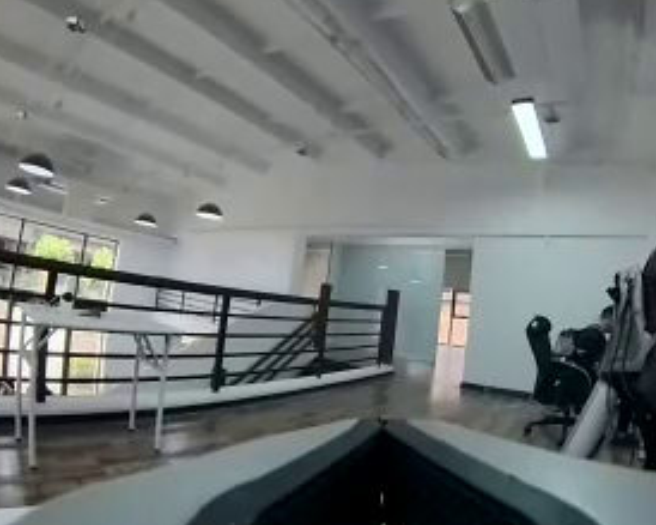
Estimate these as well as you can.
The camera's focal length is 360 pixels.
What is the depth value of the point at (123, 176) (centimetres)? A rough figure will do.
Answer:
It's 591 cm away.
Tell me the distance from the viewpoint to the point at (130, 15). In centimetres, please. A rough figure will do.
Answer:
I'd estimate 272 cm.
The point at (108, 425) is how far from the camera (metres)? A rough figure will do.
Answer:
2.02 m.
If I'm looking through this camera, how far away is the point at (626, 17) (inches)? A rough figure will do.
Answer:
Around 70 in.
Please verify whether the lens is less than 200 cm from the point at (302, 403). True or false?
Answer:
false
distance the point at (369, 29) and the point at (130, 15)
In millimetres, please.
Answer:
Just about 2180 mm.
